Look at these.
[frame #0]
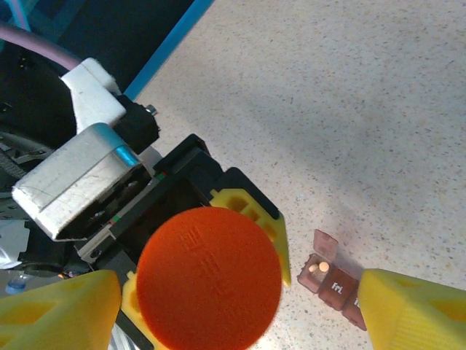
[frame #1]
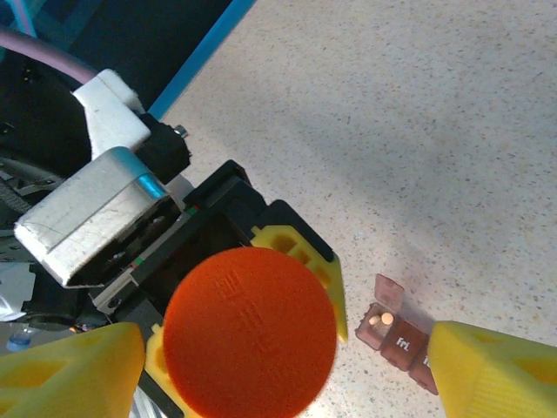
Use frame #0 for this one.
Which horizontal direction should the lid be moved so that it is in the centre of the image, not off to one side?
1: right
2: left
2: left
